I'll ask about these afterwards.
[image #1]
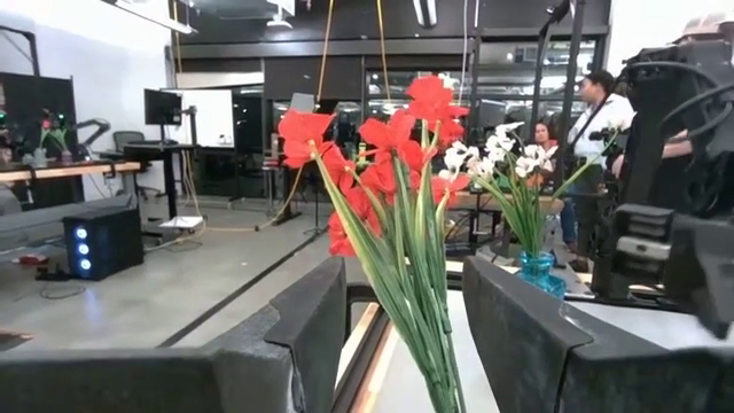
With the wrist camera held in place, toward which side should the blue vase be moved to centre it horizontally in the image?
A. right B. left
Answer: B
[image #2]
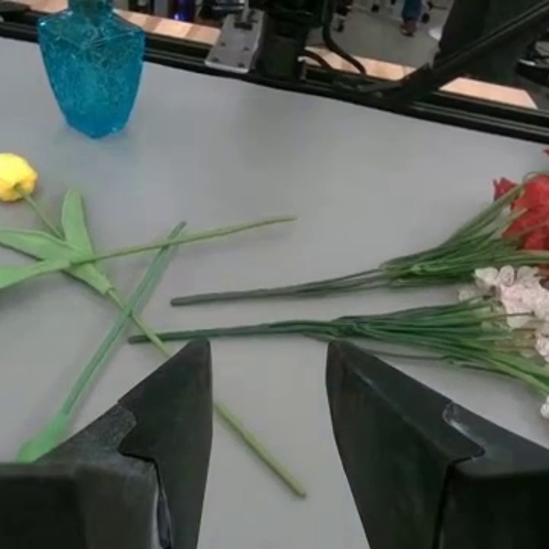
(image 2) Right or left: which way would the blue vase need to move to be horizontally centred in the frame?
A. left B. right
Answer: B
